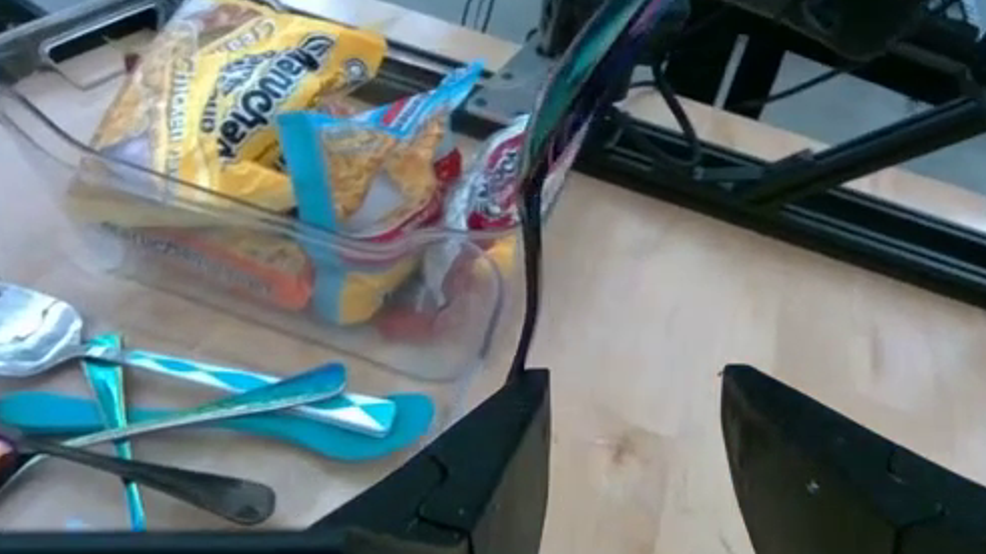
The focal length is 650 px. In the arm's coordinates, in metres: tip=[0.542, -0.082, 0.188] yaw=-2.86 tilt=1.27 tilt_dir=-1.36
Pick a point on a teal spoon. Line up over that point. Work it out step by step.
Teal spoon: at (49, 414)
Going straight down, the gripper lands: below the picture
Offset right in the picture ≈ -0.193 m
Offset up in the picture ≈ 0.100 m
Picture right, in the arm's axes = (cos(yaw), sin(yaw)) = (cos(-2.86), sin(-2.86)) = (-0.961, -0.278)
Picture up, in the arm's axes = (-sin(yaw), cos(yaw)) = (0.278, -0.961)
Move = offset right × picture right + offset up × picture up = -0.193 × (-0.961, -0.278) + 0.100 × (0.278, -0.961) = (0.213, -0.042) m
Target = tip + move = (0.542, -0.082) + (0.213, -0.042) = (0.755, -0.124) m
Length of the move = √(0.213² + (-0.042)²) = 0.217 m
Lined up already (within 0.02 m)? 0.217 ≥ 0.02, so no
